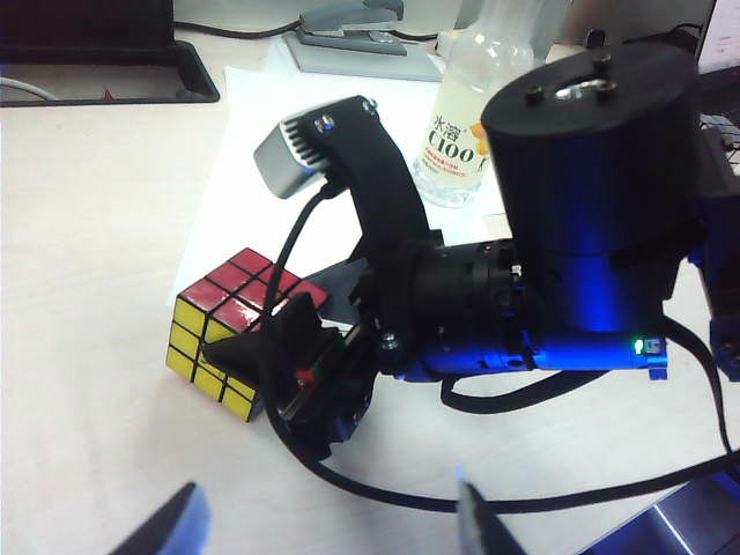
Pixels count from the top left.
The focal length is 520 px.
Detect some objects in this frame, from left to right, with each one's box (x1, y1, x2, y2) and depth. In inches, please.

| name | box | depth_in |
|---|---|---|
| black tray | [0, 0, 220, 106] | 19.6 |
| white paper sheet | [170, 40, 502, 302] | 15.8 |
| gray stapler | [296, 0, 407, 56] | 24.4 |
| clear plastic bottle | [412, 0, 546, 207] | 17.5 |

